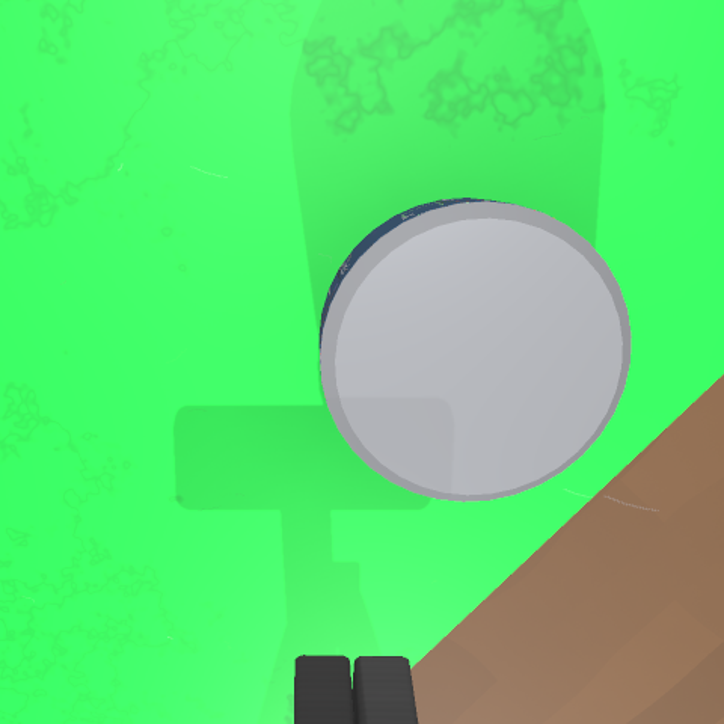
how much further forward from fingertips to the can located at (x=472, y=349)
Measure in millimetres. Approximately 90 millimetres.
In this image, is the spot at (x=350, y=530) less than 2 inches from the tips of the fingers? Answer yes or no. no
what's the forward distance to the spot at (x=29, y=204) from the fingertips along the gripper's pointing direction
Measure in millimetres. Around 135 millimetres to go.
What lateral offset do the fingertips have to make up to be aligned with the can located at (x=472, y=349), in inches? Should be 1.5 inches to the right.
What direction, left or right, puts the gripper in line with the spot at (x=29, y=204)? Left, that's it.
